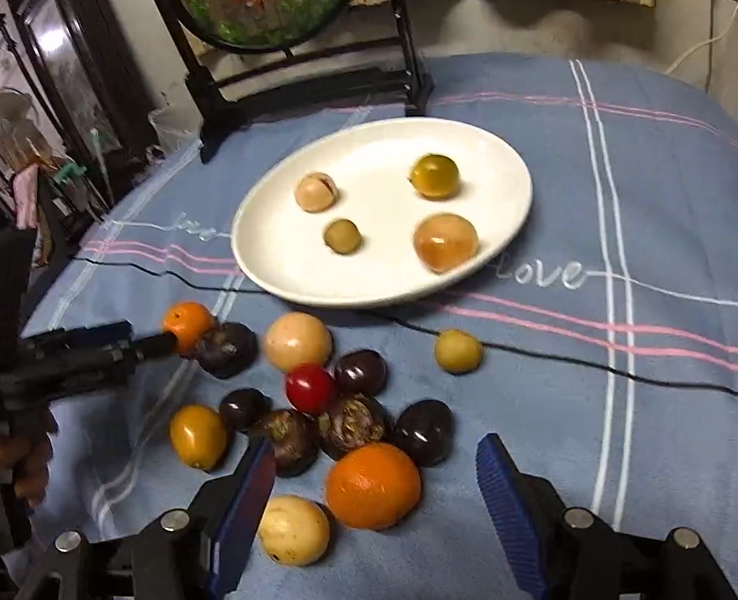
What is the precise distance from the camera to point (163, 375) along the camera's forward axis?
0.296 meters

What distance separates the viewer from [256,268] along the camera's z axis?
30.5 centimetres

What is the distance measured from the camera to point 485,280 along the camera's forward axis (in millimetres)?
267

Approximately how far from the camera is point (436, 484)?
0.188 meters

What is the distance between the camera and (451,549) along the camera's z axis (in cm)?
16.3

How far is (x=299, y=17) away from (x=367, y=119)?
0.183 m

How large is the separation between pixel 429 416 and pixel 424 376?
0.042m

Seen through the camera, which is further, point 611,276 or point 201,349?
point 201,349

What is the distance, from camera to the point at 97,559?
0.187 ft

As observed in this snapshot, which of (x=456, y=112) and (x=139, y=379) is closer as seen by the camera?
(x=139, y=379)

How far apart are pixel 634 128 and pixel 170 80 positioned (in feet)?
5.564

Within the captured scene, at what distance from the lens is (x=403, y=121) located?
0.394 m

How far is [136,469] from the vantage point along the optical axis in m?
0.241

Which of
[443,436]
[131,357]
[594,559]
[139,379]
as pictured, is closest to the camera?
[594,559]

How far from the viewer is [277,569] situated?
17.5cm

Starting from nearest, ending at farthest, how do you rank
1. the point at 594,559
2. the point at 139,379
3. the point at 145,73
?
the point at 594,559 → the point at 139,379 → the point at 145,73

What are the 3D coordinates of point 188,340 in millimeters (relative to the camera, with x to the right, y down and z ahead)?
(-144, 29, 287)

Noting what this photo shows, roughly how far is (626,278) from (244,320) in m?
0.293

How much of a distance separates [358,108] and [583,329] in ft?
1.517

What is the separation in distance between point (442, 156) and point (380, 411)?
0.724 feet

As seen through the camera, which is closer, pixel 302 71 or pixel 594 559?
pixel 594 559

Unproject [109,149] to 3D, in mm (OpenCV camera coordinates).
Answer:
(-1186, -727, 1424)

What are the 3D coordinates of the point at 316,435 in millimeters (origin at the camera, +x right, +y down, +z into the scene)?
(-30, 77, 213)
